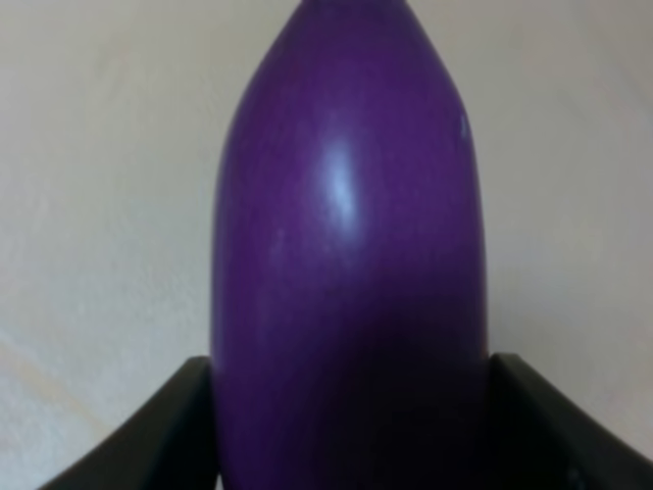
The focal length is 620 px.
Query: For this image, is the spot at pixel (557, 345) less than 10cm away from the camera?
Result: no
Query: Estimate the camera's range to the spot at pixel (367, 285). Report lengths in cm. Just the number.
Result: 8.6
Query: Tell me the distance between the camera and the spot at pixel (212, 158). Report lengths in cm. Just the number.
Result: 21.1
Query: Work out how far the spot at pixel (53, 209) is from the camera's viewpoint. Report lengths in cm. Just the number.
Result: 20.2
